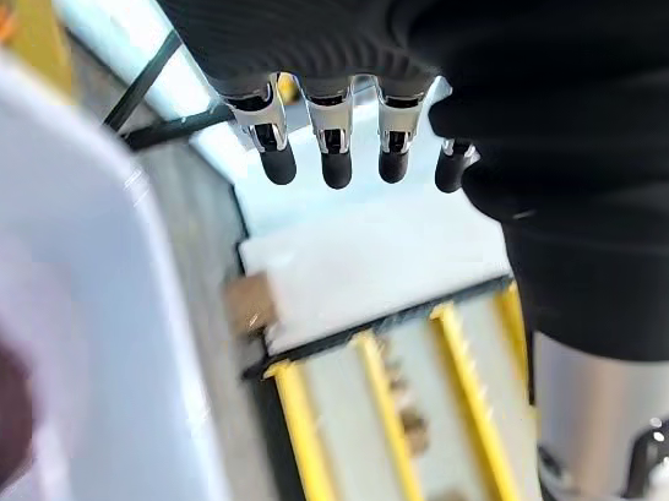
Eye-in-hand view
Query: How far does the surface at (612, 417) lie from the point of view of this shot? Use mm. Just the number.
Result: 70
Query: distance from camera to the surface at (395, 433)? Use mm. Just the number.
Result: 1164
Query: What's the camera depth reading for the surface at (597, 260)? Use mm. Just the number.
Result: 59
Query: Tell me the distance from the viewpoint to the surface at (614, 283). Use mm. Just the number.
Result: 60
